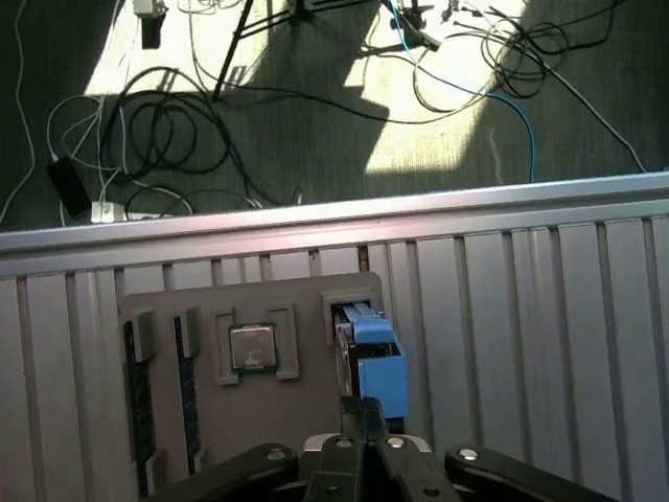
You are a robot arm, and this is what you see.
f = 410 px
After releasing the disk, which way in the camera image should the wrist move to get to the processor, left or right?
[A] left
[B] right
A

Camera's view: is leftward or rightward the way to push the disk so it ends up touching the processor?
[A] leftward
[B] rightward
A

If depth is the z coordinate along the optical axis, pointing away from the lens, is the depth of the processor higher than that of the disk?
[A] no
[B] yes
B

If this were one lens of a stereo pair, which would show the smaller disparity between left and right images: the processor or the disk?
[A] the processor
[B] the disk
A

